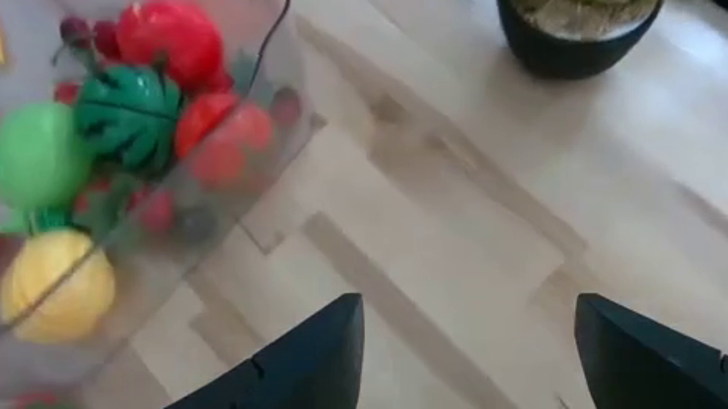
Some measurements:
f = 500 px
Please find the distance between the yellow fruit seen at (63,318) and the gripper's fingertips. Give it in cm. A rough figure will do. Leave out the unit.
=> 25
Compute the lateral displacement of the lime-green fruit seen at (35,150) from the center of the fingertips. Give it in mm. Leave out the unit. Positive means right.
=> -236
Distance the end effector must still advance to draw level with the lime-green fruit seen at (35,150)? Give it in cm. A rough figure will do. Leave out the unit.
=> 18
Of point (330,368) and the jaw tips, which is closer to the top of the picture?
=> the jaw tips
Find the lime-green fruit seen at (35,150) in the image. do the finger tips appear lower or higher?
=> lower
